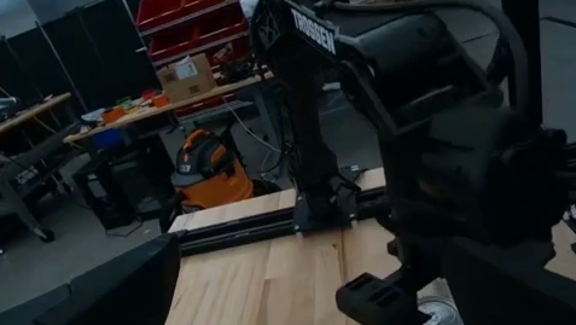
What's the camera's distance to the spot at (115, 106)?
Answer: around 305.0 cm
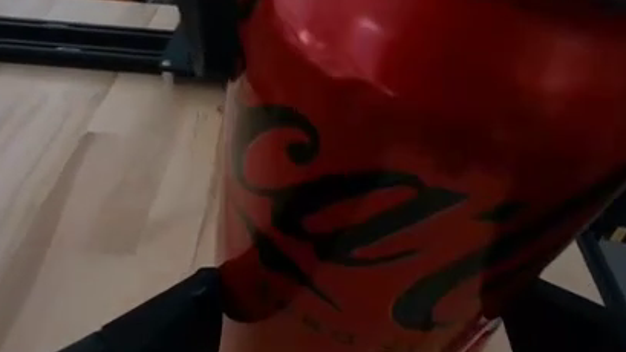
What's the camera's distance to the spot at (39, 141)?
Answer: around 49.3 cm
